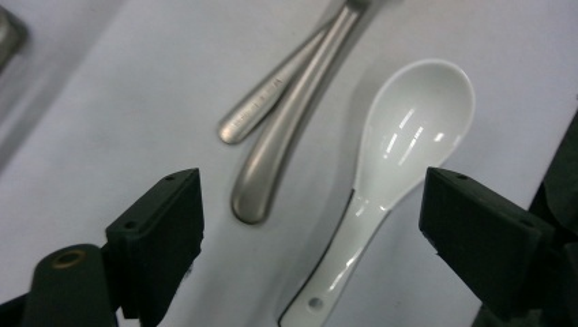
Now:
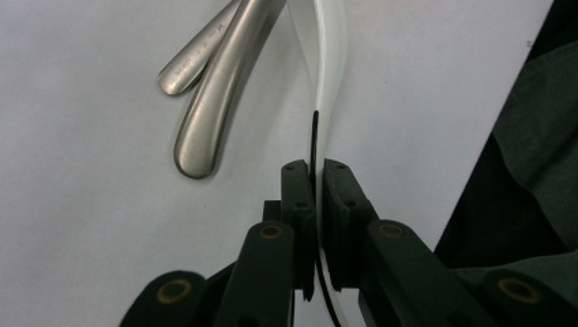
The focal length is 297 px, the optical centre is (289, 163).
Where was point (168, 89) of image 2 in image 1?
[226, 138]
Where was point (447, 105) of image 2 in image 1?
[494, 158]
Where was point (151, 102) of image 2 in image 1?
[211, 150]
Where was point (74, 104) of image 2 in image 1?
[142, 150]
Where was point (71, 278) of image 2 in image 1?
hidden
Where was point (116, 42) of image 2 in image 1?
[182, 94]
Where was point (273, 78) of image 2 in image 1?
[324, 129]
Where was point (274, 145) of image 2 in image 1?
[323, 193]
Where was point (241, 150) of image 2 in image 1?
[292, 197]
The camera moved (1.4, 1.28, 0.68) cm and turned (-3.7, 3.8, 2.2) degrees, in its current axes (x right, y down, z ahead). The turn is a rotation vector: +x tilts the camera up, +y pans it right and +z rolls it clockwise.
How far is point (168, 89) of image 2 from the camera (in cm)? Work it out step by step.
Same point in image 1: (226, 138)
Lens distortion: small
Without the rotation = (226, 138) rotated by (3.7, -3.8, -2.2) degrees = (203, 121)
Parallax in x = 203 - 168 = 35 px
Pixels from centre = 203 - 289 = -86 px
Depth = (focal length * move right - pixels from centre * move ahead) / parallax = (297 * 1.4 - (-86) * 0.68) / 35 = (415.8 - (-58.48)) / 35 = 474.28 / 35 = 13.6 cm
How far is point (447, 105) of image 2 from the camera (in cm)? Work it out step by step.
Same point in image 1: (494, 158)
Lens distortion: small
Without the rotation = (494, 158) rotated by (3.7, -3.8, -2.2) degrees = (466, 132)
Parallax in y = 132 - 105 = 27 px
Pixels from centre = 132 - 163 = -31 px
Depth = (focal length * move down - pixels from centre * move ahead) / parallax = (297 * 1.28 - (-31) * 0.68) / 27 = (380.16 - (-21.08)) / 27 = 401.24 / 27 = 14.9 cm
